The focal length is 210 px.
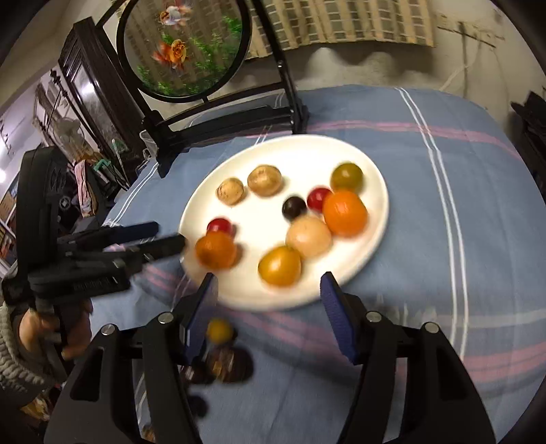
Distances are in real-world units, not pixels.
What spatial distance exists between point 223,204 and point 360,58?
88.8cm

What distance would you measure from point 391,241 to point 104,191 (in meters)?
3.133

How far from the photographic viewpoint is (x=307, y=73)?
2.587ft

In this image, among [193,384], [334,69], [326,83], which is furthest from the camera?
[326,83]

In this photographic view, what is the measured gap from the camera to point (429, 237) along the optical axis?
0.170m

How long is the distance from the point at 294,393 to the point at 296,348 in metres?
0.044

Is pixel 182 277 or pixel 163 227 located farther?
pixel 163 227

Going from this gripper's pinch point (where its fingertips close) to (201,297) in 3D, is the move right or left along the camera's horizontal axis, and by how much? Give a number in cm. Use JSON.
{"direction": "left", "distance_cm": 3.4}

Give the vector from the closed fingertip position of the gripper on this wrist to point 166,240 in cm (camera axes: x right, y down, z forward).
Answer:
(-8.5, -2.3, 2.5)

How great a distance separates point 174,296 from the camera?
239 millimetres

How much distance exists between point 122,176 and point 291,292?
6.413ft

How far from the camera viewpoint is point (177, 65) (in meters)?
0.292

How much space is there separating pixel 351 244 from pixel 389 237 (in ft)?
0.142

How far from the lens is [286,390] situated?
0.141 m

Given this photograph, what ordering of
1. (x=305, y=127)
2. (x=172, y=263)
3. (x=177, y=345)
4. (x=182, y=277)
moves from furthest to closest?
(x=305, y=127) → (x=172, y=263) → (x=182, y=277) → (x=177, y=345)

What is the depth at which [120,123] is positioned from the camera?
1086 millimetres

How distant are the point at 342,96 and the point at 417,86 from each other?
2.095ft

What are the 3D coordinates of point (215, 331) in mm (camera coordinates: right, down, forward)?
(-52, 103, 175)

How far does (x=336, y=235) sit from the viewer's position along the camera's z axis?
0.641 feet

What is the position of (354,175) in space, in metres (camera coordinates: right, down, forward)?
(0.090, -0.052, 0.211)

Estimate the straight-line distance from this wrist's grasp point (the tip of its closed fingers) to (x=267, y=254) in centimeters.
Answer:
5.7

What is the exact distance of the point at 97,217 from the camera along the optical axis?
1.476m

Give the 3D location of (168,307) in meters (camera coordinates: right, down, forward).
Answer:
(-0.131, 0.109, 0.233)

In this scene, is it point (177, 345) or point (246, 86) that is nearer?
point (177, 345)

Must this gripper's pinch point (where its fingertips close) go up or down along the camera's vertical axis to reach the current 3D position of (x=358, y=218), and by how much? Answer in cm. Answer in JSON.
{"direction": "up", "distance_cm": 4.1}

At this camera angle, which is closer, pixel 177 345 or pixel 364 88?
pixel 177 345

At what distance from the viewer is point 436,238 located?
16.5 cm
